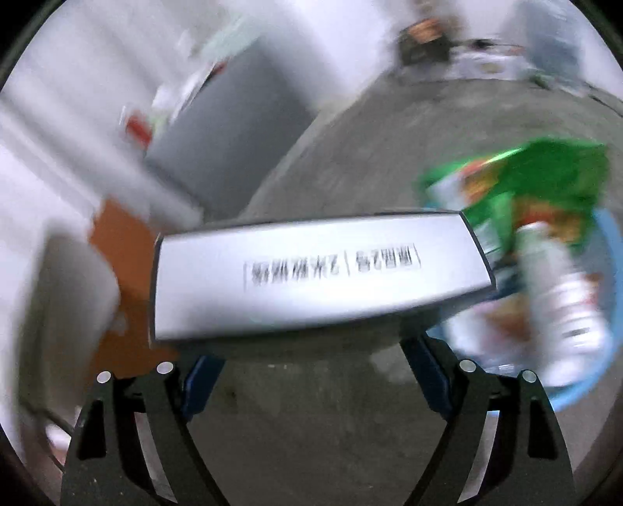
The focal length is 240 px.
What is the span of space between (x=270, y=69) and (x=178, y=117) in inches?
14.19

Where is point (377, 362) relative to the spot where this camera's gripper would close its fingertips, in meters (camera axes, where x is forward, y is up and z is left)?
(0.203, -0.127, -0.089)

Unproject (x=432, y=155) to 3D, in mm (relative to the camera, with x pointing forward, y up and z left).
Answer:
(459, 222, -254)

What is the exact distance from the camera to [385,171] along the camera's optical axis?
19.95 inches

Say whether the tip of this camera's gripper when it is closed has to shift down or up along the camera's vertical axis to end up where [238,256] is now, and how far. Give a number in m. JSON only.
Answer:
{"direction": "up", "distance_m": 0.036}

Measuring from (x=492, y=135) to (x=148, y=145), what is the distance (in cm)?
85.7

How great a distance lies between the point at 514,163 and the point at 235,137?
2.343ft

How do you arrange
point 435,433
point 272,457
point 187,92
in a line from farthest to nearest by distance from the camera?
point 187,92 > point 272,457 > point 435,433

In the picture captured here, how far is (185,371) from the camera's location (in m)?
0.070

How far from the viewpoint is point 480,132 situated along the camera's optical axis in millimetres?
414

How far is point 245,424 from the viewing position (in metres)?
0.374

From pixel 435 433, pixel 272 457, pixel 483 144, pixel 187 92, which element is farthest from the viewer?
pixel 187 92

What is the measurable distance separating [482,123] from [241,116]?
68.4 cm

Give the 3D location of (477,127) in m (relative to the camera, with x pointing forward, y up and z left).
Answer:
(0.425, 0.311, -0.387)

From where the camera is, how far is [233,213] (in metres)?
0.725

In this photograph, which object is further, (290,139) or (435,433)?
(290,139)

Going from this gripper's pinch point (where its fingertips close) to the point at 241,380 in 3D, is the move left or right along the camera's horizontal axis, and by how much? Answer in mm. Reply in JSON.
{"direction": "left", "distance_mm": 158}

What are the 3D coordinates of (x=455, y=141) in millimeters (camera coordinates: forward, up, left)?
(441, 263, -316)

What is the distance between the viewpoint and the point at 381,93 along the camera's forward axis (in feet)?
2.264

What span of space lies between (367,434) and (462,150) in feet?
1.879

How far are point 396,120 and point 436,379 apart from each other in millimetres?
686

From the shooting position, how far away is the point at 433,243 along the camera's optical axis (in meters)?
0.063

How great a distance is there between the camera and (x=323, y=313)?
5.3 centimetres

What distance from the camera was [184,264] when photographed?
0.184 ft

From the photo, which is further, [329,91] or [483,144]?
[329,91]

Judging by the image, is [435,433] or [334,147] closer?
[435,433]

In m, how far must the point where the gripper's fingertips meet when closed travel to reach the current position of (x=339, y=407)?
0.280
